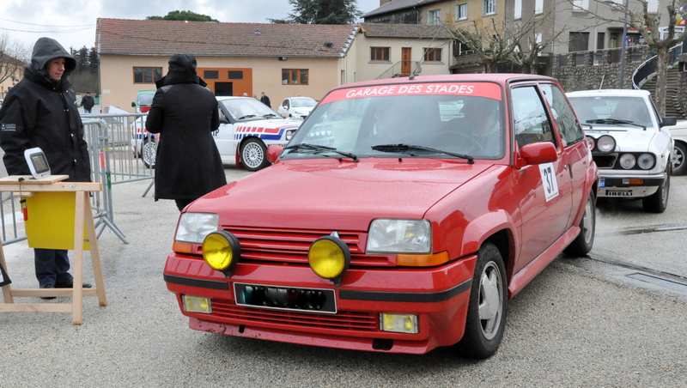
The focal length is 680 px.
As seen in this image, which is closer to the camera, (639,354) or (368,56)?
(639,354)

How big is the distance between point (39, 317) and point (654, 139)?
24.4 ft

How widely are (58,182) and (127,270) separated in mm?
1679

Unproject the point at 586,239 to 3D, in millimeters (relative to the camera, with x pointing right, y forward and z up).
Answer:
(2229, 6242, -422)

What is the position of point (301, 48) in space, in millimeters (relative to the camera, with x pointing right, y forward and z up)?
(-2938, 47938, 10269)

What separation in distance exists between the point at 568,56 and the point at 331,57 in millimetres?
16223

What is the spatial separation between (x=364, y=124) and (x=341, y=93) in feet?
1.72

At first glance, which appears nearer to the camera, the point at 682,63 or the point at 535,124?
the point at 535,124

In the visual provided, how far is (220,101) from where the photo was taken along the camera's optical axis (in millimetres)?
15219

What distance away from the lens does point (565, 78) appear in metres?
46.4

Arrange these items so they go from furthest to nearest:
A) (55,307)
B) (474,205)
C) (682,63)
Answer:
(682,63) > (55,307) > (474,205)

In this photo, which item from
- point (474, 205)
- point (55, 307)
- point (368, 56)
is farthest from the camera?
point (368, 56)

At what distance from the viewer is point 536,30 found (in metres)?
48.6

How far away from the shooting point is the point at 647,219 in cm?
847

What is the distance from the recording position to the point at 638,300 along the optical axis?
4930mm

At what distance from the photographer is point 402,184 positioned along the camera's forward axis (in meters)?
3.77

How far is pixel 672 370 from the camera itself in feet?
11.9

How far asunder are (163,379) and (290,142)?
1.99m

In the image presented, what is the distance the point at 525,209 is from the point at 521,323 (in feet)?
2.51

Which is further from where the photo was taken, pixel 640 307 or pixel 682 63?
pixel 682 63

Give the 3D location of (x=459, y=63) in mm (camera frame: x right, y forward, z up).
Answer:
(9843, 57906, 11161)

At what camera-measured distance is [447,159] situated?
425cm

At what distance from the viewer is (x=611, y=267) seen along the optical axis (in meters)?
5.96
